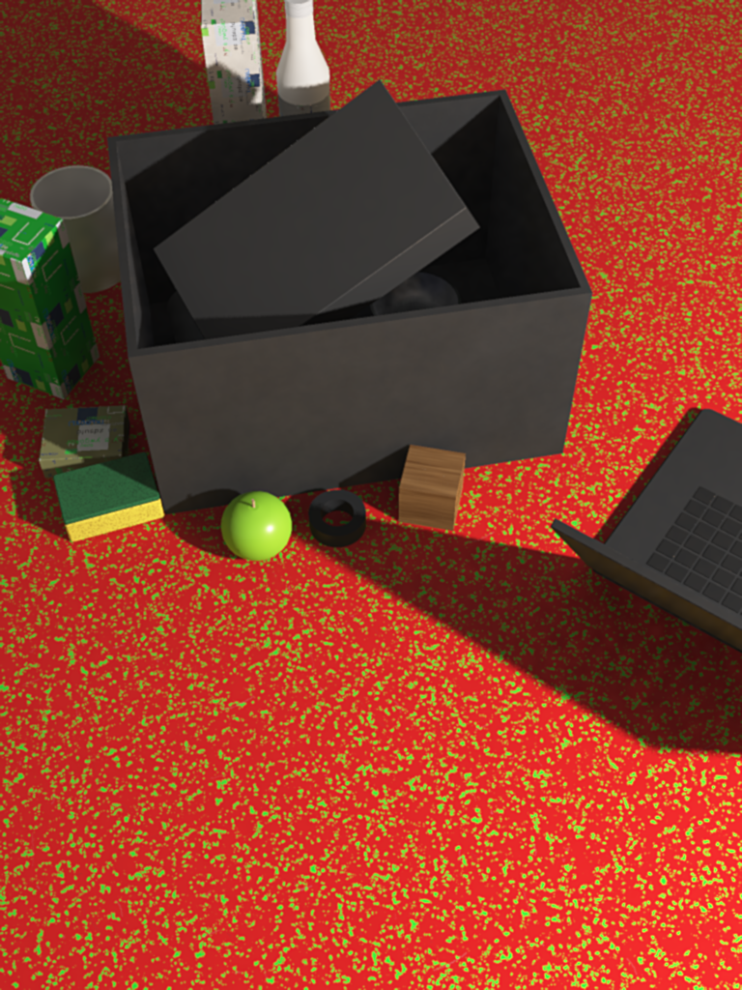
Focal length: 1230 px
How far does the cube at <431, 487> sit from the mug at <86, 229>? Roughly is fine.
Just about 0.48 meters.

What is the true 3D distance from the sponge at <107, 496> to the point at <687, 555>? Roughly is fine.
Looks like 0.55 meters.

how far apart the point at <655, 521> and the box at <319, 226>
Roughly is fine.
My estimate is 0.42 meters.

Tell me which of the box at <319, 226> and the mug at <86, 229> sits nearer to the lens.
Going with the box.

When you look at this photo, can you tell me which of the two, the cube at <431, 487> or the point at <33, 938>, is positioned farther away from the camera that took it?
The cube at <431, 487> sits farther back.

